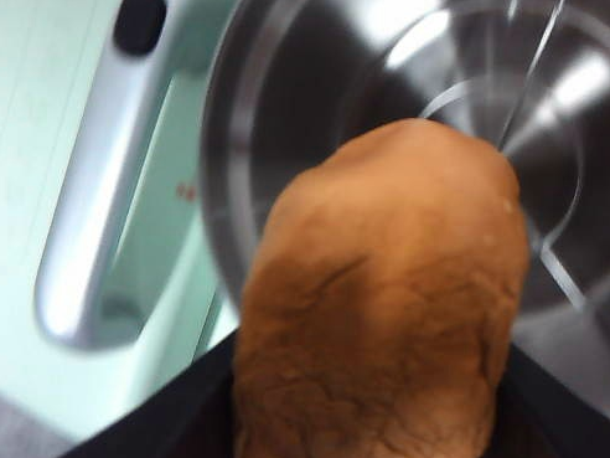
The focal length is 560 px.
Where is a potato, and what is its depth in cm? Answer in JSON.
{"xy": [382, 330], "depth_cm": 8.3}
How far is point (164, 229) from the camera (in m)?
0.210
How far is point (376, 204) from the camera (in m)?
0.088
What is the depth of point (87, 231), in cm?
18.1
